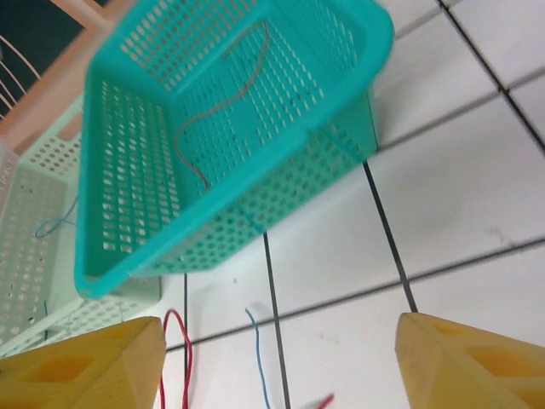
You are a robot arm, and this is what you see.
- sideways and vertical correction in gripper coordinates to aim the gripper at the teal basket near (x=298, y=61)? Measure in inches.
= 0.9 right and 2.1 up
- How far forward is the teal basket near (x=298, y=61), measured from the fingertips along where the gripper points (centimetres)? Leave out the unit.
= 30.7
